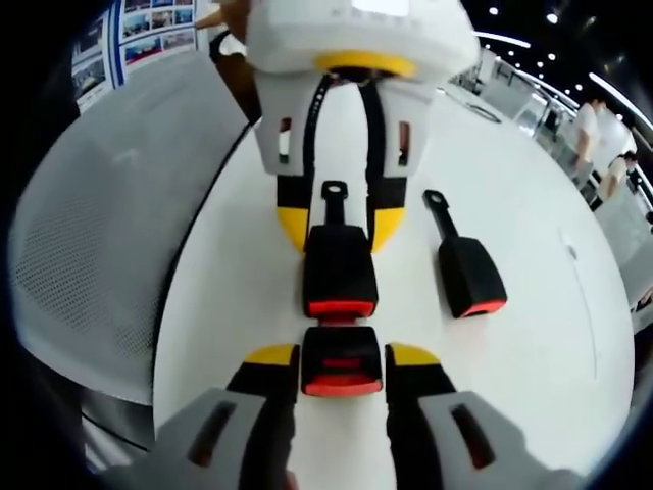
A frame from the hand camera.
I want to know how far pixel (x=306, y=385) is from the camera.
Somewhere near 10.4 cm.
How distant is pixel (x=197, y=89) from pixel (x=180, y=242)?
Straight line: 21.7 cm.
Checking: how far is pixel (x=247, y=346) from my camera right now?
I'd estimate 13.9 cm.
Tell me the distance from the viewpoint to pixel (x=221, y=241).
That's 18.9 cm.
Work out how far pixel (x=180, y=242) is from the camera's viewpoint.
Maybe 20.0 cm.
